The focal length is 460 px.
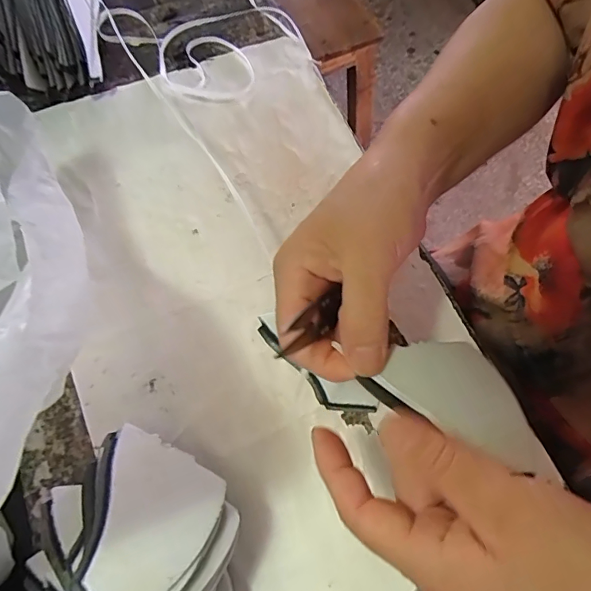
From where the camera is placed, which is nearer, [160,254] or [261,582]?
[261,582]

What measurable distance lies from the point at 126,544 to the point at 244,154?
28.7cm

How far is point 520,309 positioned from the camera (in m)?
0.37

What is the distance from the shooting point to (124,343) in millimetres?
328

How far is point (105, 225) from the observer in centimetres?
37.3

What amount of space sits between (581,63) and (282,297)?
22.8 cm

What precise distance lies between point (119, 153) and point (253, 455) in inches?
10.66

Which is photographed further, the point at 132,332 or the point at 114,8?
the point at 114,8

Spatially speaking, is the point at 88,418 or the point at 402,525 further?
the point at 88,418

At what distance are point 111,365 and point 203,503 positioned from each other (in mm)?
129

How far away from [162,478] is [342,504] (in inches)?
3.97

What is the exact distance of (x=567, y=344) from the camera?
12.78 inches

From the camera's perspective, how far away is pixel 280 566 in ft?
0.84

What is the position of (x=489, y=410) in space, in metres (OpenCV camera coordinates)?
(0.095, 0.057, 0.210)

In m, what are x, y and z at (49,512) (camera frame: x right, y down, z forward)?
(-0.133, 0.121, 0.269)

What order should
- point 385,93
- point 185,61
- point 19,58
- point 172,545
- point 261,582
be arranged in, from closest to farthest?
point 172,545 → point 261,582 → point 19,58 → point 185,61 → point 385,93

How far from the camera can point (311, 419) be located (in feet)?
0.95

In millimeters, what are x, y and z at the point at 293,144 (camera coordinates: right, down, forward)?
(2, -123, 386)

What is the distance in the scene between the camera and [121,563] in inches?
8.41

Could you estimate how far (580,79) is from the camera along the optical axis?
265 mm

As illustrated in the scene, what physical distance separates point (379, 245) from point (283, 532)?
17.6cm

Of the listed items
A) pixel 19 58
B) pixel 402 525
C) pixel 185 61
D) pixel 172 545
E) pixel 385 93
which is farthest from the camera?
pixel 385 93

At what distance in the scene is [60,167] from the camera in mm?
399
